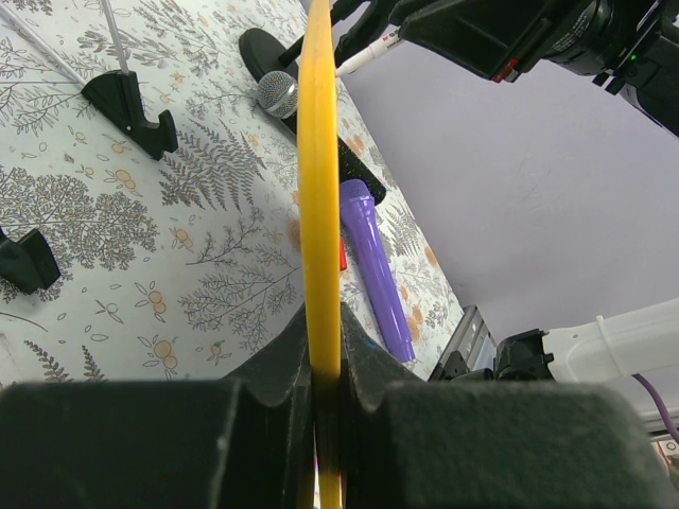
the point at (42,270) camera distance: 21.4 centimetres.
range to the point at (288,125): 51.5 centimetres.
depth diff the point at (454,147) - the point at (276,323): 38.7 centimetres.
range to the point at (464,305): 83.2 centimetres.
closer to viewer the point at (218,191) vs the point at (519,471): The point at (519,471).
dist the point at (288,125) to the point at (519,471): 52.2 centimetres.
